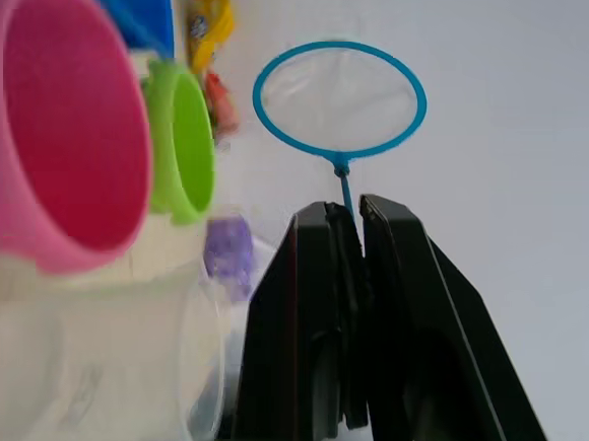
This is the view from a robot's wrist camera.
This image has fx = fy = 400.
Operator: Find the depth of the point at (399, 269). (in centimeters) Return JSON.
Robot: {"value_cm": 6.3}
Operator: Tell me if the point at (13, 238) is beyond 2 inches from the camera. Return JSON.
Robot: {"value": true}
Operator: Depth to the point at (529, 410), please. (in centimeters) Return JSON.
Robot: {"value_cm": 5.7}
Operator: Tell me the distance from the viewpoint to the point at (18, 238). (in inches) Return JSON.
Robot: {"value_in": 4.7}
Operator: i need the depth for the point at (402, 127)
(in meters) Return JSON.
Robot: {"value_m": 0.155}
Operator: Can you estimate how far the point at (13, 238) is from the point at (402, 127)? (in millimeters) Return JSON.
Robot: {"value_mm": 138}
